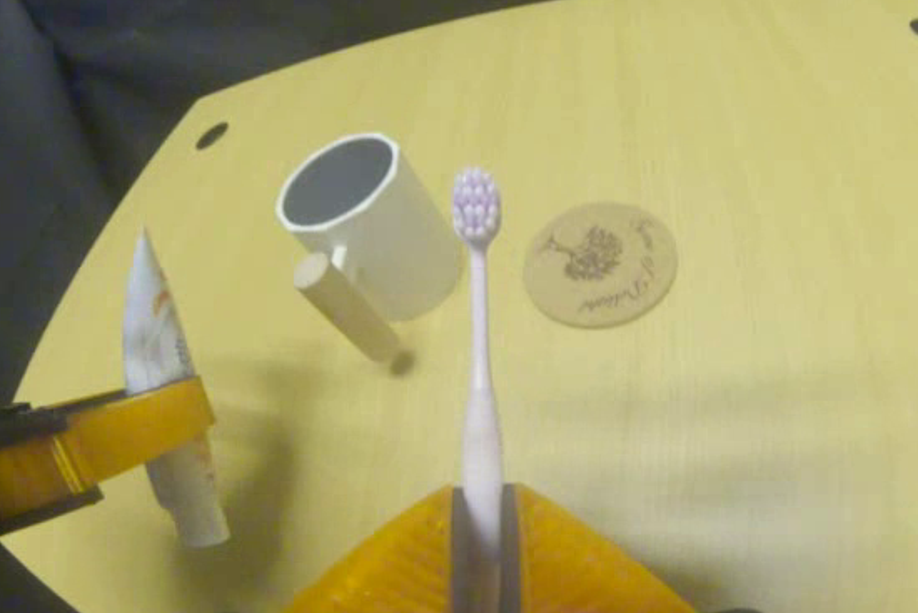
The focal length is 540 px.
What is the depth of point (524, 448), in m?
0.25
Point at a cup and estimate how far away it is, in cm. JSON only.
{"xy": [358, 209], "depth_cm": 26.3}
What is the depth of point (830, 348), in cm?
22.7
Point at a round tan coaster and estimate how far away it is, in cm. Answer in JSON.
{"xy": [603, 259], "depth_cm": 31.0}
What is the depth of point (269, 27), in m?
0.70
